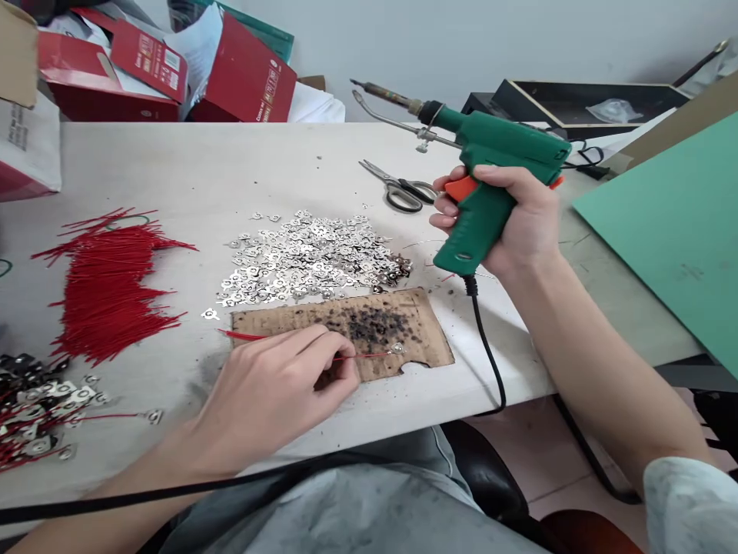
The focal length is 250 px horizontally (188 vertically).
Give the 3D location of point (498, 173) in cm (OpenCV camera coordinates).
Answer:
(9.5, -10.2, 18.7)

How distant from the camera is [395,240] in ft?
1.05

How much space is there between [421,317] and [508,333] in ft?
0.35

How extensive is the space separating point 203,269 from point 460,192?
0.28 m

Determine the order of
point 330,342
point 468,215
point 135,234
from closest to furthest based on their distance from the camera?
point 330,342 → point 468,215 → point 135,234

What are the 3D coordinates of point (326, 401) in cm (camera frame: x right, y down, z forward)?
(-3.1, 12.0, 17.7)

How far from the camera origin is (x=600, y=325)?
21.3 cm

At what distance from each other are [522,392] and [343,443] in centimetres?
18.6

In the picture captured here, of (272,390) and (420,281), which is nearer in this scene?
(272,390)

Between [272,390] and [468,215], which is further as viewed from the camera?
[468,215]

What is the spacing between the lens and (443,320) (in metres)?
0.28

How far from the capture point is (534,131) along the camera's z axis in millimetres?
191

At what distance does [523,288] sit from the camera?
0.23m

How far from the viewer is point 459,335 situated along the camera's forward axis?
26.9 centimetres

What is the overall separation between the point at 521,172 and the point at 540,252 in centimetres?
8.1

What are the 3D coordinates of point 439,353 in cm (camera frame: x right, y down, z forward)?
(7.0, 10.2, 24.9)

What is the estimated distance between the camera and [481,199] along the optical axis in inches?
8.22

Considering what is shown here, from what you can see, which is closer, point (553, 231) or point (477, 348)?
point (553, 231)

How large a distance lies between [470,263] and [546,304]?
0.08 meters

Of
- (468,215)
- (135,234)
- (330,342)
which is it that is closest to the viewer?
(330,342)

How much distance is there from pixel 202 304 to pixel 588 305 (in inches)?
13.95

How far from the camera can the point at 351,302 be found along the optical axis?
0.866ft

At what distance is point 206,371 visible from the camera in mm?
212
